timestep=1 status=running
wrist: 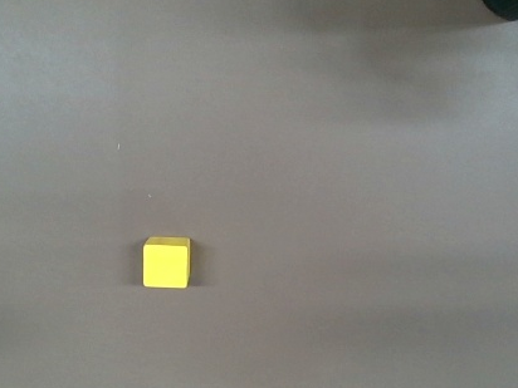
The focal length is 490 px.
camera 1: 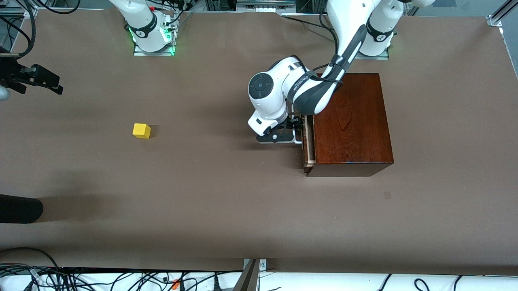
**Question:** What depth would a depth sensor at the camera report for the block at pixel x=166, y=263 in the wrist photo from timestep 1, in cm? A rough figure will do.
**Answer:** 53 cm

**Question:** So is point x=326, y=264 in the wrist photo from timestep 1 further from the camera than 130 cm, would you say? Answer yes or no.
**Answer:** no

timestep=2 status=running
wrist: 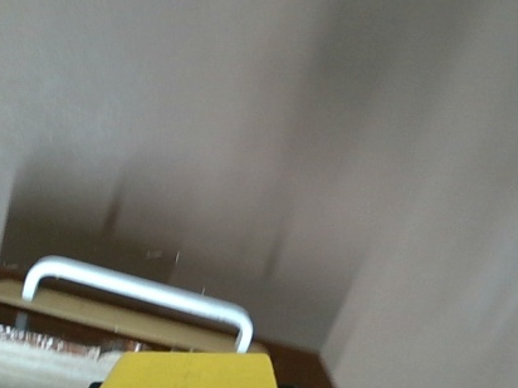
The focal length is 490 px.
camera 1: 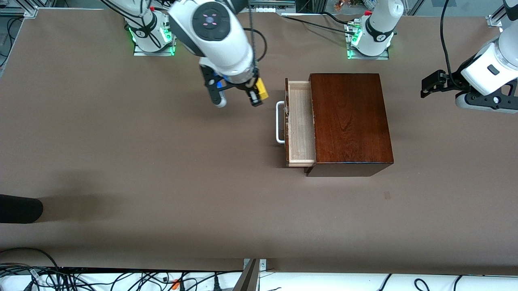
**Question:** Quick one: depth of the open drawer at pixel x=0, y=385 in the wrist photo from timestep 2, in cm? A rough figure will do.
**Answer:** 37 cm

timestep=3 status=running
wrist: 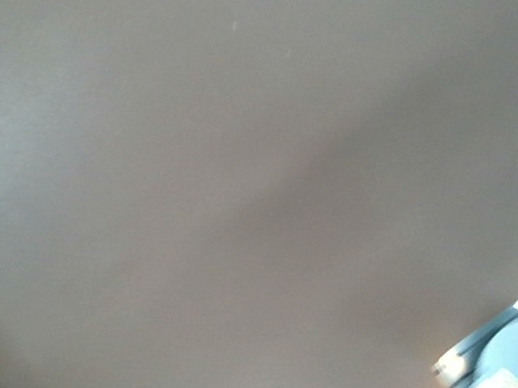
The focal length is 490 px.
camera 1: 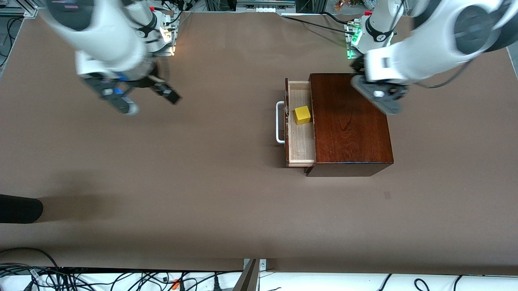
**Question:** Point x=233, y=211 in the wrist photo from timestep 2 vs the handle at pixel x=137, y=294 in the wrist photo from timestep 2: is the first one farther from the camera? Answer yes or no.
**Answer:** yes

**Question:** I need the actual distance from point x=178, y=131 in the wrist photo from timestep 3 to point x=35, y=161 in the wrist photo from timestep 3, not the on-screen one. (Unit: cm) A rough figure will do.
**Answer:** 16 cm

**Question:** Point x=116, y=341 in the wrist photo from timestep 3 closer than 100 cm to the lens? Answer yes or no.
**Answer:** yes

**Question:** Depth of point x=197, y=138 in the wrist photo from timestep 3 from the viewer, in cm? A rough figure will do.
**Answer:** 56 cm

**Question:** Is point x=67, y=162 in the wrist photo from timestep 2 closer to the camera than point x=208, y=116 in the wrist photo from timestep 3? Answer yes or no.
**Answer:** yes

